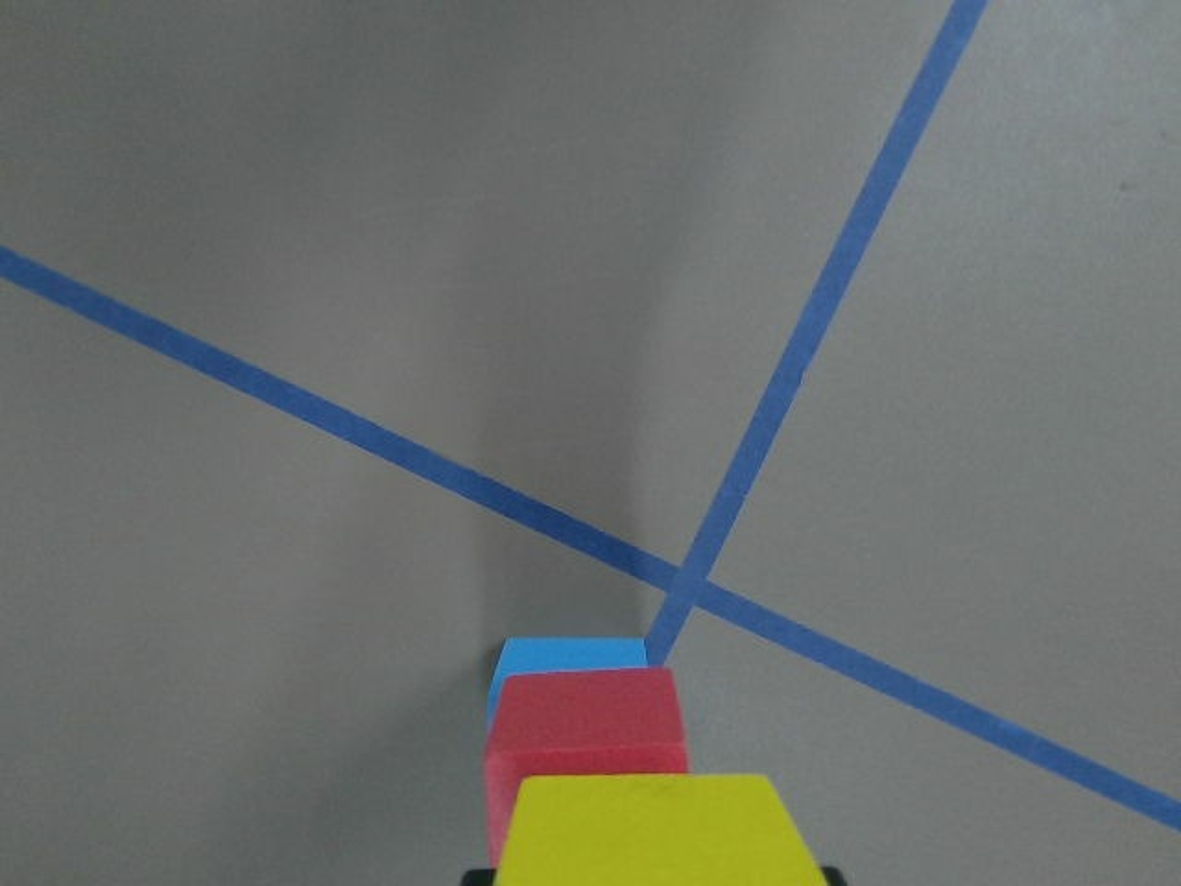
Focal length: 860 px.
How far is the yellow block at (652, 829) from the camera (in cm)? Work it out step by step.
Physical span ≈ 4.9 cm
Edge pixels: (510, 829), (796, 829)
Span in pixels = 796 - 510 = 286 px
Depth = focal length * physical span / span in pixels = 860 * 4.9 / 286 = 14.7 cm
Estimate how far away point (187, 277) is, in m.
0.29
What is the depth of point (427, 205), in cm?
28.8
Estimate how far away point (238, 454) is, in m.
0.30
